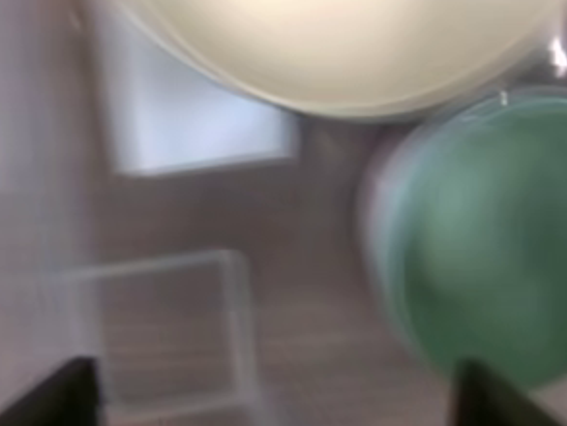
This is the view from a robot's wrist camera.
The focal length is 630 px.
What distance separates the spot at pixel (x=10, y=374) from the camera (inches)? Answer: 10.9 in
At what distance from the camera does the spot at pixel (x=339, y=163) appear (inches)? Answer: 11.1 in
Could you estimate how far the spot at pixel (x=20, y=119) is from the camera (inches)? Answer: 9.9 in
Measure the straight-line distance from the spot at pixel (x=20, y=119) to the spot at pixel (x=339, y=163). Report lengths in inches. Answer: 5.4 in
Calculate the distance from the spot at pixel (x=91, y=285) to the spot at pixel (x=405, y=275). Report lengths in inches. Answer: 5.3 in
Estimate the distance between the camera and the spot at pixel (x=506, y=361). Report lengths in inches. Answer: 10.0 in
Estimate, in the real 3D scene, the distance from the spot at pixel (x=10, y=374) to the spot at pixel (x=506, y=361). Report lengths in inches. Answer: 8.2 in
